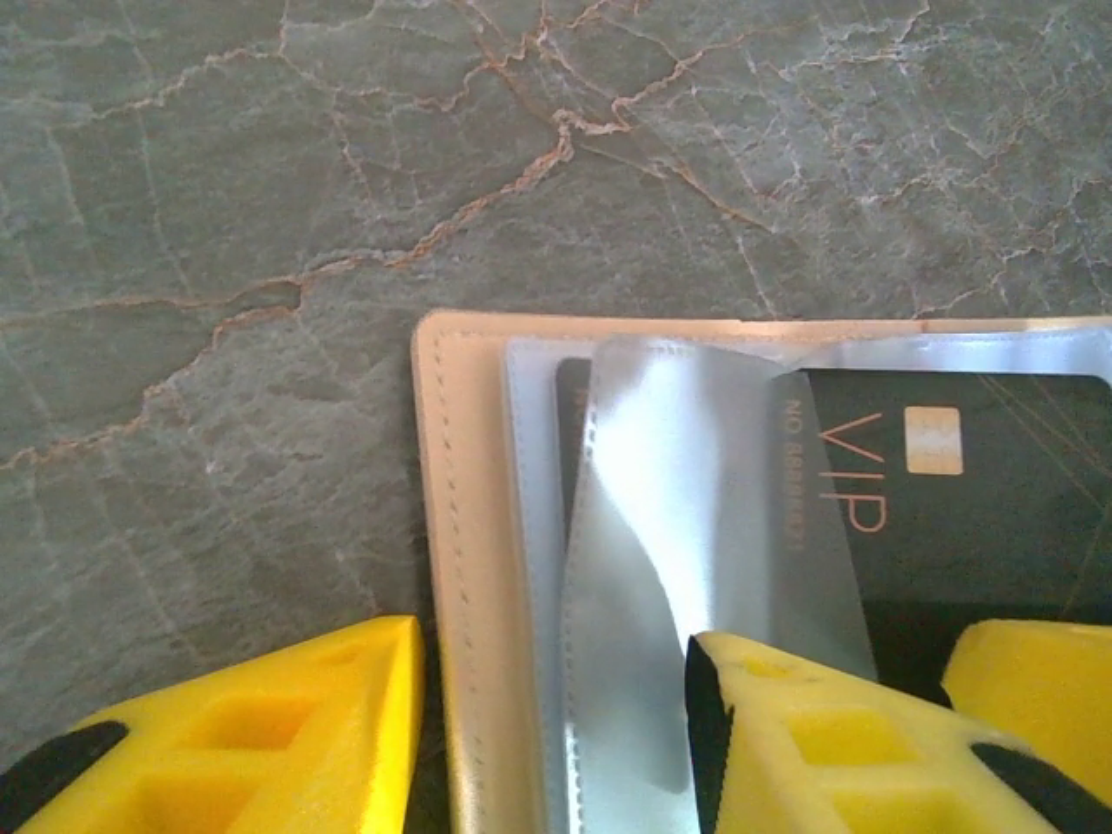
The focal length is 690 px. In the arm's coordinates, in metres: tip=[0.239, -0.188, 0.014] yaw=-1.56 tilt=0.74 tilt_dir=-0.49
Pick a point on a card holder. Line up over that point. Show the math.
Card holder: pixel (456, 522)
Going straight down, the gripper lands at: (556, 671)
Error right in the image ≈ -0.014 m
Error up in the image ≈ 0.020 m
Image right, in the arm's axes = (cos(yaw), sin(yaw)) = (cos(-1.56), sin(-1.56)) = (0.011, -1.000)
Image up, in the arm's axes = (-sin(yaw), cos(yaw)) = (1.000, 0.011)
Move = error right × image right + error up × image up = -0.014 × (0.011, -1.000) + 0.020 × (1.000, 0.011) = (0.020, 0.014) m
Target = tip + move = (0.239, -0.188) + (0.020, 0.014) = (0.259, -0.174) m
Length of the move = √(0.020² + 0.014²) = 0.024 m
Lined up before moving (within 0.02 m)? 0.024 ≥ 0.02, so no
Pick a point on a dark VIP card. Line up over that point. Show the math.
Dark VIP card: pixel (973, 522)
Going straight down, the gripper lands at: (556, 671)
Error right in the image ≈ 0.064 m
Error up in the image ≈ 0.019 m
Image right, in the arm's axes = (cos(yaw), sin(yaw)) = (cos(-1.56), sin(-1.56)) = (0.011, -1.000)
Image up, in the arm's axes = (-sin(yaw), cos(yaw)) = (1.000, 0.011)
Move = error right × image right + error up × image up = 0.064 × (0.011, -1.000) + 0.019 × (1.000, 0.011) = (0.020, -0.064) m
Target = tip + move = (0.239, -0.188) + (0.020, -0.064) = (0.259, -0.252) m
Length of the move = √(0.020² + (-0.064)²) = 0.067 m
Lined up before moving (within 0.02 m)? 0.067 ≥ 0.02, so no
